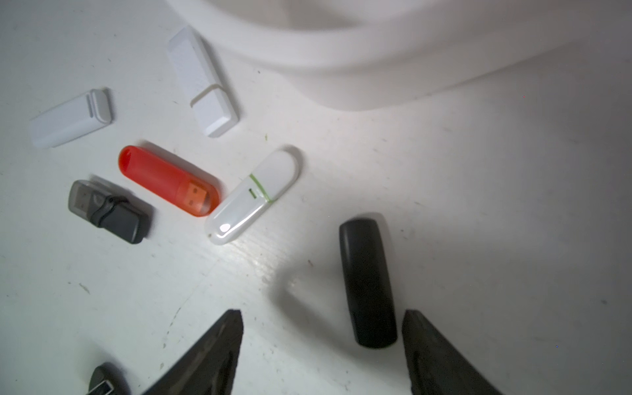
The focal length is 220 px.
Sideways adjustment for the black flash drive near (106,209)?
11.7 cm left
What is the two-direction offset between the gripper axis and the red drive near (172,183)?
7.4 cm left and 4.3 cm up
find the forward offset of the red drive near (172,183) from the fingertips along the gripper's axis
about 4.1 cm
Robot, how far forward along the tool axis is the black flash drive near (106,209) from your fingertips?
about 4.4 cm
up or down in the cam view to aim at the black flash drive near (106,209)
up
